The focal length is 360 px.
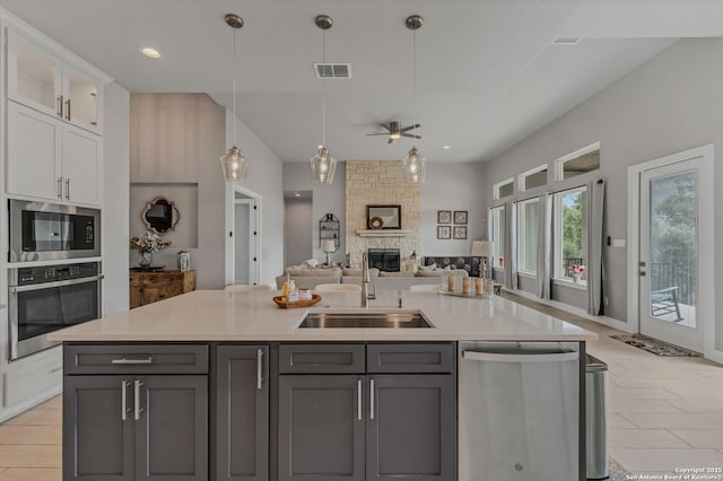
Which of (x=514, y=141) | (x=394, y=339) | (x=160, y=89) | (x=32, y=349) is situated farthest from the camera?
(x=514, y=141)

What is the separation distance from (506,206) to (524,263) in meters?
1.38

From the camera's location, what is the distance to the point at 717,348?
3516mm

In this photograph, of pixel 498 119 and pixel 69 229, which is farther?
pixel 498 119

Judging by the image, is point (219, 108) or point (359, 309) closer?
point (359, 309)

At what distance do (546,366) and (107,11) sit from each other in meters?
3.49

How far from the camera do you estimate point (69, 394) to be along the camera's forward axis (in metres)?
1.60

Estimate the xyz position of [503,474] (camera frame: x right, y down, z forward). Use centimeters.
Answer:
(64, 105, 159)

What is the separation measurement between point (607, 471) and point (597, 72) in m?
4.56

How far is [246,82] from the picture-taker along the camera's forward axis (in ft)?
11.8

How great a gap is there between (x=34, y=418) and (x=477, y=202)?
9209 mm

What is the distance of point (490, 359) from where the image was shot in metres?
1.57

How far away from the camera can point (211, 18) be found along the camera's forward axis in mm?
2543

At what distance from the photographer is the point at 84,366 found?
1602 mm

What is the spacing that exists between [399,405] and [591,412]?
1.06 metres

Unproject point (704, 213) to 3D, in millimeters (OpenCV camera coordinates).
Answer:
(3513, -272, 3648)

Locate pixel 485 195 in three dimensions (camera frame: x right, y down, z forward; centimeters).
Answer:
(333, -120, 958)

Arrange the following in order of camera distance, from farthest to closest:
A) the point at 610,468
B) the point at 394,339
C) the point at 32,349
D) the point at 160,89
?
1. the point at 160,89
2. the point at 32,349
3. the point at 610,468
4. the point at 394,339

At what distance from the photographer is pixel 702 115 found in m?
3.67

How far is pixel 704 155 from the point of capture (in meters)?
3.63

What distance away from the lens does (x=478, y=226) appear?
9586 millimetres

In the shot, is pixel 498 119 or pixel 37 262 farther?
pixel 498 119

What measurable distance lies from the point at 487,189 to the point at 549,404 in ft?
28.0
